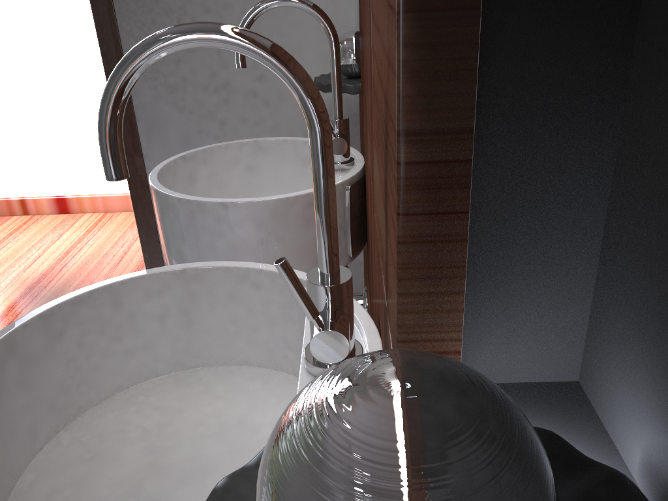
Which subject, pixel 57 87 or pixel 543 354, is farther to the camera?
pixel 57 87

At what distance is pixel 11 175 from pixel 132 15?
7.54ft

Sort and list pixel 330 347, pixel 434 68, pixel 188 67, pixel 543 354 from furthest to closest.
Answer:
1. pixel 188 67
2. pixel 330 347
3. pixel 543 354
4. pixel 434 68

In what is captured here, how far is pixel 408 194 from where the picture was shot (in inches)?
12.4

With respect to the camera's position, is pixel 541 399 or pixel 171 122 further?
pixel 171 122

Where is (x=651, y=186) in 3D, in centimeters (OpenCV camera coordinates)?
(15, -3, 27)

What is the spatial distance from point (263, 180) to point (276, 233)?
399 mm

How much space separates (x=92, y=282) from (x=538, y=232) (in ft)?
8.40

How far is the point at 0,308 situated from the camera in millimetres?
2410

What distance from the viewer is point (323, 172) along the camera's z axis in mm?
467

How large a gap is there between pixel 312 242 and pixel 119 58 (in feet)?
2.83

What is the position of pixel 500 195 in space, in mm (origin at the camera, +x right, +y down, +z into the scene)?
(91, -30, 317)

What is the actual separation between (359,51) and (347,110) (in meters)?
0.28

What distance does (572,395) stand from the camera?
1.17ft

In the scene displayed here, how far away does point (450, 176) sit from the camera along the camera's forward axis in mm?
309

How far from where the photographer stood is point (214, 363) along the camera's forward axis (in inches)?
31.4

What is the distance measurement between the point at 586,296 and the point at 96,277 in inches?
102

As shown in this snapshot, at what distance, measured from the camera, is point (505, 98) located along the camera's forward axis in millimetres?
295

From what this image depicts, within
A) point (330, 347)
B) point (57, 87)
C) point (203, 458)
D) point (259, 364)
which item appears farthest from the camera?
point (57, 87)

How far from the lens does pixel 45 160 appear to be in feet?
10.7

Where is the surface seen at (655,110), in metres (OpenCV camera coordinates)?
(0.15, -0.06, 0.27)

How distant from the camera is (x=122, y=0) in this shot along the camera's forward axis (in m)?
1.44

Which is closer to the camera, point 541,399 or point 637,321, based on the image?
point 637,321
